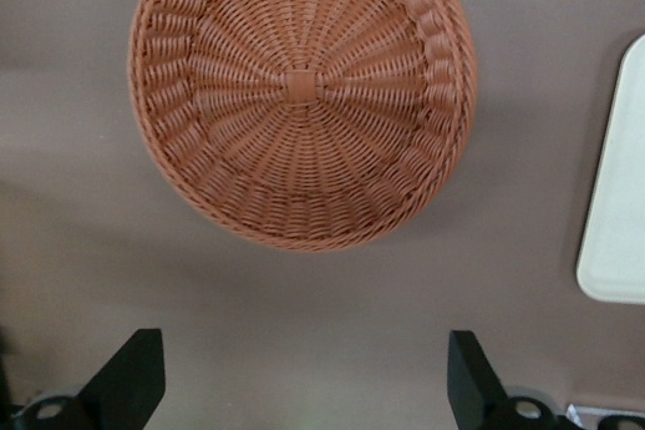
[request] how to center the jaws on the empty basket at (303, 75)? left or right, up or down, how much
[reply] The in-plane displacement between the gripper axis and the empty basket at (303, 75) amounts to 2.5 cm left and 10.1 cm up.
[request] If the gripper moves 50 cm in the direction it points, is it still short of the empty basket at (303, 75), or not? True or false?
[reply] false
